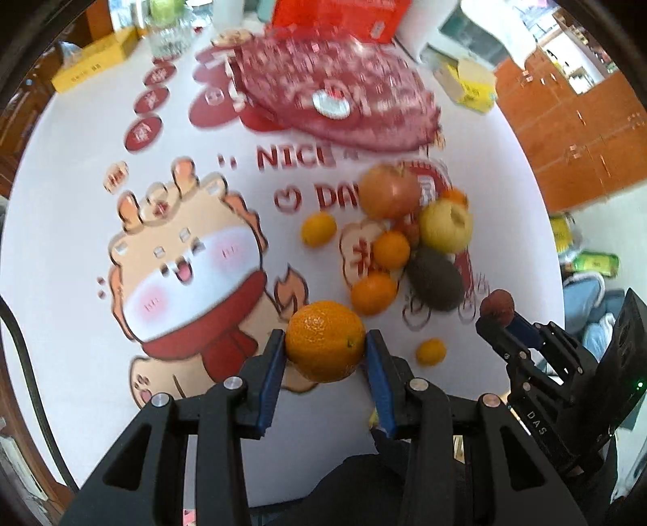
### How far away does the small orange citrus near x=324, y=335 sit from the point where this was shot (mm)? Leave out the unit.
106

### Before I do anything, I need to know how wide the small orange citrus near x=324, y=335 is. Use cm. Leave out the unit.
3.6

